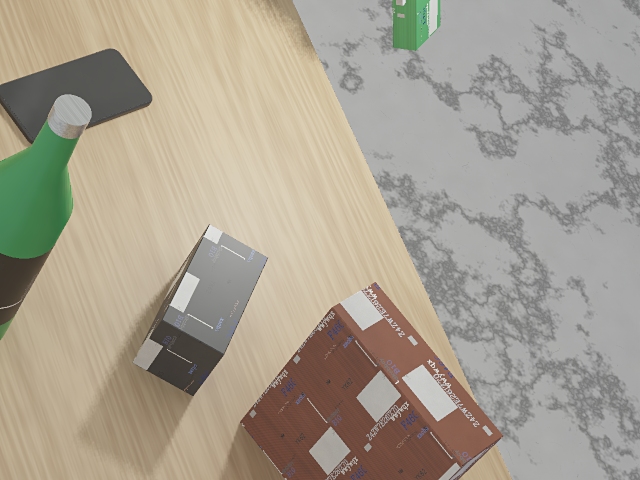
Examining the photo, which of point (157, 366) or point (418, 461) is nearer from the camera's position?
point (418, 461)

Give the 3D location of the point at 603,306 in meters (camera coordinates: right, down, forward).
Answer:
(0.470, 0.110, 2.959)

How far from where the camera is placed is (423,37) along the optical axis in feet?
6.467

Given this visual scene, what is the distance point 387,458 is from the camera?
4.993 ft

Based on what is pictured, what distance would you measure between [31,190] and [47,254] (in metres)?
0.086

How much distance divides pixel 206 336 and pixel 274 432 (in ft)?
0.362

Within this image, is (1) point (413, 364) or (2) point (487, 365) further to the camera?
(2) point (487, 365)

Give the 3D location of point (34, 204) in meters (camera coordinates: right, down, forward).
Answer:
(-0.227, -0.028, 1.417)

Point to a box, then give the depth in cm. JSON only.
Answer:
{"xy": [201, 311], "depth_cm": 160.1}

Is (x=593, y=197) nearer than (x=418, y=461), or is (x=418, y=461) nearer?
(x=418, y=461)

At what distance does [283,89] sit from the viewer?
1.917m

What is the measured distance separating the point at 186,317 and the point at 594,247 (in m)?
1.556

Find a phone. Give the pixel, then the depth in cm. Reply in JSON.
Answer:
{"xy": [82, 79], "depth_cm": 179.1}

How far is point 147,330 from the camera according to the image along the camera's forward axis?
166.0cm

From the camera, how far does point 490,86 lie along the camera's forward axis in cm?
315.2

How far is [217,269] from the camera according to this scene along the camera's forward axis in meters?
1.636

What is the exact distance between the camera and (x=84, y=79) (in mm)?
1792

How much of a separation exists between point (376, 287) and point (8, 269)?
312mm

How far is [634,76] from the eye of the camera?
334.4 cm
